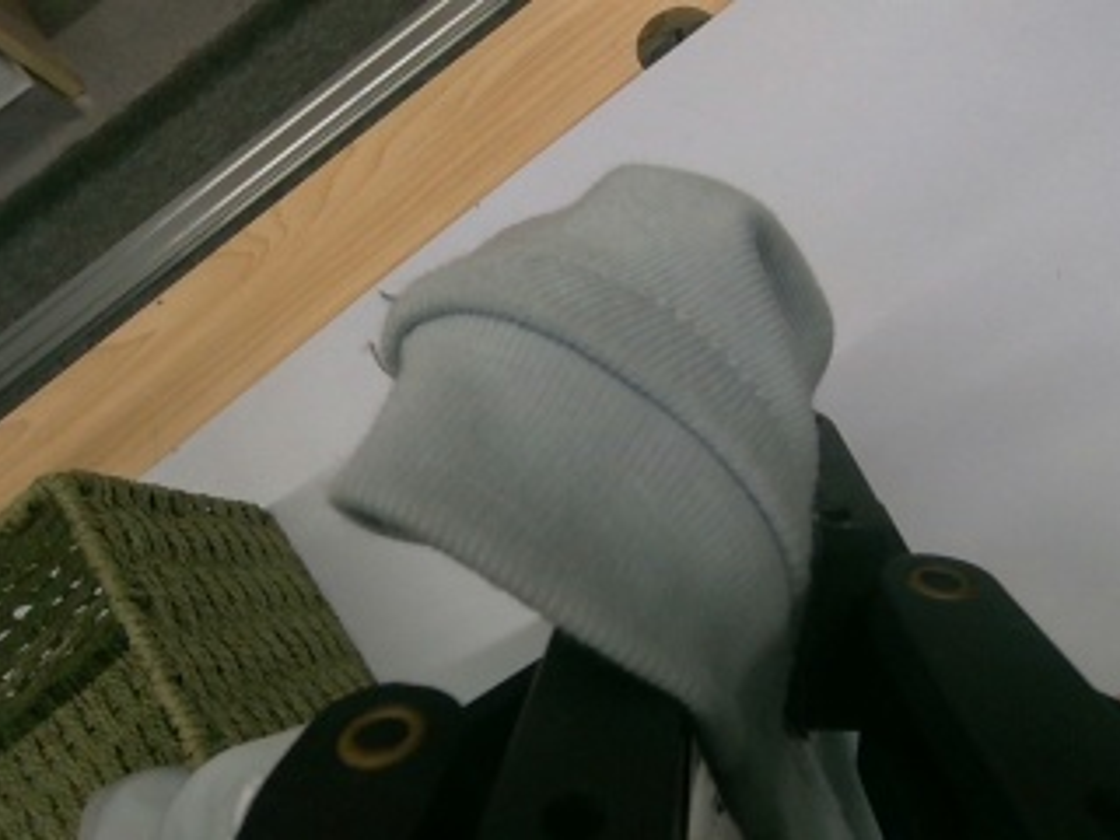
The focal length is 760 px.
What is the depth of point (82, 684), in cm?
35.9
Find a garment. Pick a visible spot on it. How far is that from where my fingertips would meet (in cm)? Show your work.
Where the fingertips would meet: pixel (723, 470), depth ≈ 11.4 cm
Garment: pixel (589, 449), depth ≈ 7.0 cm
Ahead = object depth - fingertip depth = 7.0 - 11.4 = -4.4 cm
Right of the fingertips ≈ -1.6 cm
Down from the fingertips ≈ -0.5 cm
Total distance = sqrt(ahead^2 + right^2 + down^2) = sqrt((-4.4)^2 + (-1.6)^2 + (-0.5)^2) = 4.7 cm
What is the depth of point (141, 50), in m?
1.193
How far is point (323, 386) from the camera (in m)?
0.383
